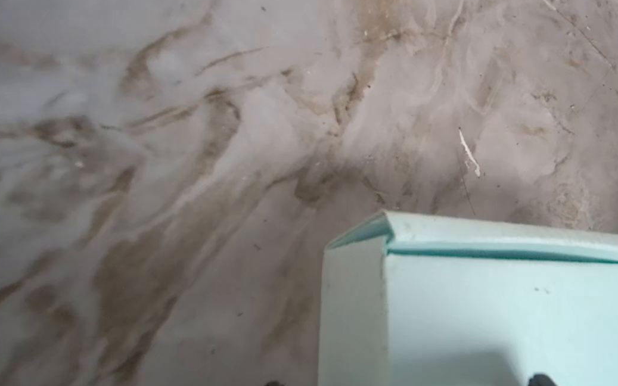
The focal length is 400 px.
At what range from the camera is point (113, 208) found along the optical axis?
0.373 ft

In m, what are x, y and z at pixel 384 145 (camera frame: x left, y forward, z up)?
(-0.027, 0.139, 0.015)

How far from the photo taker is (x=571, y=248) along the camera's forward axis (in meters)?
0.099

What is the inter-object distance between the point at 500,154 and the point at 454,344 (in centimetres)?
9.5

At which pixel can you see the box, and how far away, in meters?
[490, 326], 0.089 meters

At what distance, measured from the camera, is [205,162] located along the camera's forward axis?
0.122m

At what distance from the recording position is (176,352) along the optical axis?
0.111 metres

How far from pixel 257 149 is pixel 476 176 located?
83mm

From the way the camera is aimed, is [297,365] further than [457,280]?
Yes

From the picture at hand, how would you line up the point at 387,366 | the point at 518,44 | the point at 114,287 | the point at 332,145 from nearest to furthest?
the point at 387,366, the point at 114,287, the point at 332,145, the point at 518,44

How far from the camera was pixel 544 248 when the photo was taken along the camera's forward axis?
97mm

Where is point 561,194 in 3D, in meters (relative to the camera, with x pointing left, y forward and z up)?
(-0.113, 0.160, -0.001)

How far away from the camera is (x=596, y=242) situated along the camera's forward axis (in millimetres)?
102

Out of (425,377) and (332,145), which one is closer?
(425,377)

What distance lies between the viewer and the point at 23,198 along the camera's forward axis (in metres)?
0.110

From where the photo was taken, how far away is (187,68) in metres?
0.125

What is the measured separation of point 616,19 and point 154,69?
242mm

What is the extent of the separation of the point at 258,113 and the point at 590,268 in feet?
0.355
